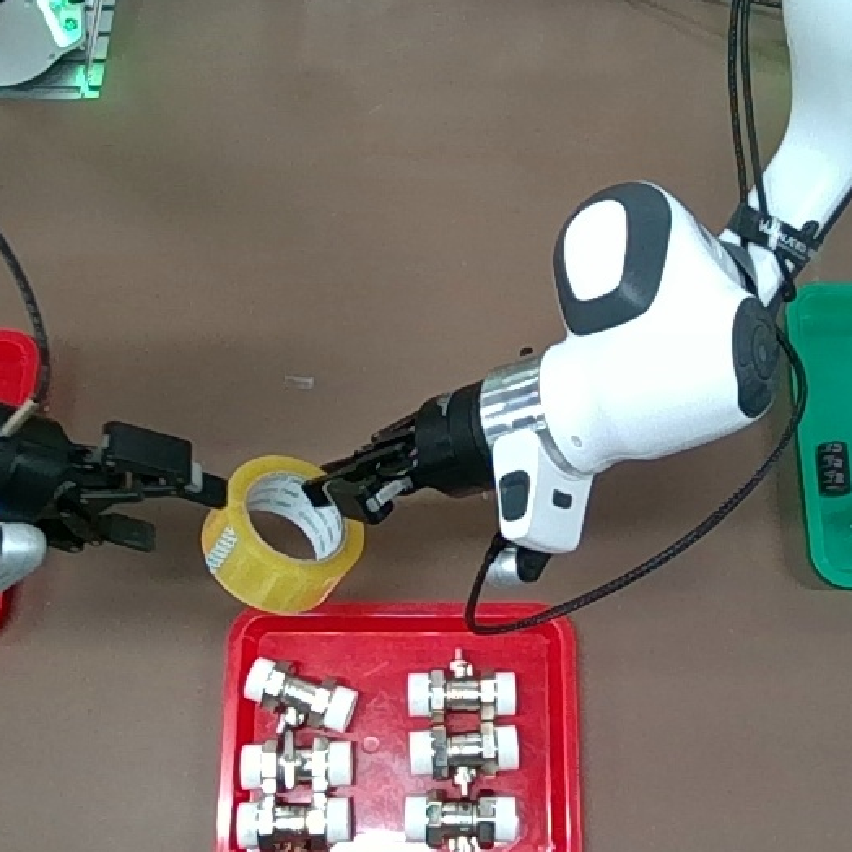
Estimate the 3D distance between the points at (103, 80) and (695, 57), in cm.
71.4
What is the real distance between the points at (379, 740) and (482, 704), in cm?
11.1
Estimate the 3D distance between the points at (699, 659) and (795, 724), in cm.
10.8
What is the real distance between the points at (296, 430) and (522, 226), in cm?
34.9
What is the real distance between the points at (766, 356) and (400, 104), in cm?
75.7
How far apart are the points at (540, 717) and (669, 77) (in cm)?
77.2
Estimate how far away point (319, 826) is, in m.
0.954
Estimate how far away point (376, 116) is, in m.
1.247
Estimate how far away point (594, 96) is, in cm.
126.3
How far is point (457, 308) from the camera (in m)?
1.179
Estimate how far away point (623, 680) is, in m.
1.046
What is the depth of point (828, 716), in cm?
103.2
